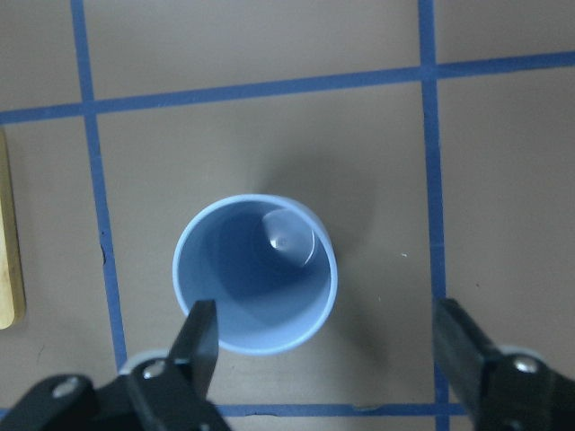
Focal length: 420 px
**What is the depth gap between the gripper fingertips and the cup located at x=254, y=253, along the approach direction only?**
14.0 cm

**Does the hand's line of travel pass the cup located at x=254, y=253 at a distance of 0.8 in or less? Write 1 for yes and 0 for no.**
0

